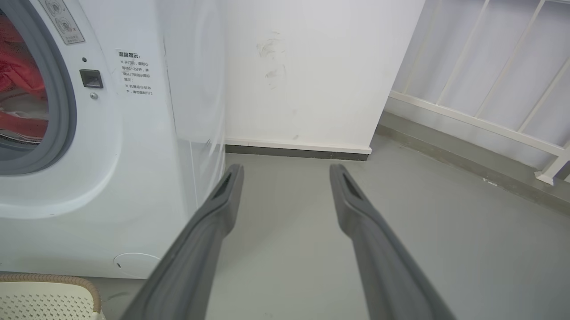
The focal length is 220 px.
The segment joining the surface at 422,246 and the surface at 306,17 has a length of 0.868 metres.
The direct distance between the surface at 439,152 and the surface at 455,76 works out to 0.448 metres.
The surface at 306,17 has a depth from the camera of 0.757 metres.
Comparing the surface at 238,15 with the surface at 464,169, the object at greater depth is the surface at 464,169.
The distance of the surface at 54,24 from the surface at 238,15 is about 0.622 metres.
